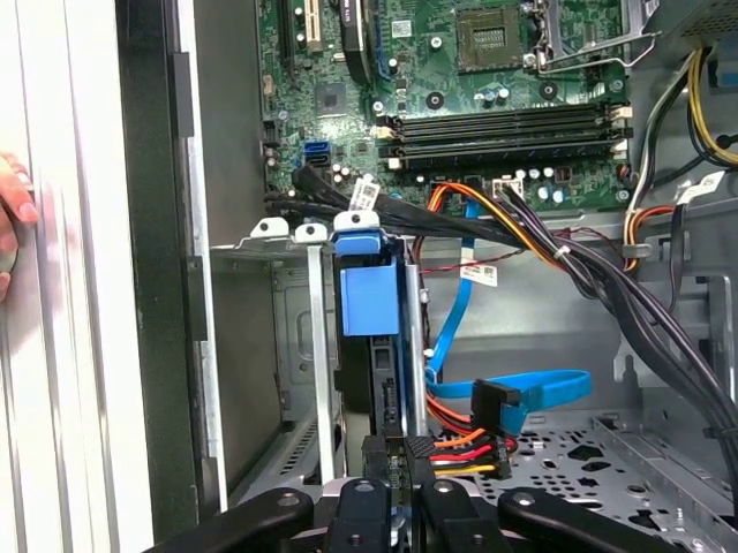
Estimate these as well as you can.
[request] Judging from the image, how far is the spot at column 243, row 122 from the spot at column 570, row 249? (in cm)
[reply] Approx. 20.2 centimetres.
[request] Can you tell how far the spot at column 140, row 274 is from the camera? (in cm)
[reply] Approx. 16.6 centimetres.
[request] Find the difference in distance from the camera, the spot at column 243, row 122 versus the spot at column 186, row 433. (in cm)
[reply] Approx. 10.5 centimetres.
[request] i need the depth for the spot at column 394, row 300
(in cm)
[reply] Approx. 17.5 centimetres.
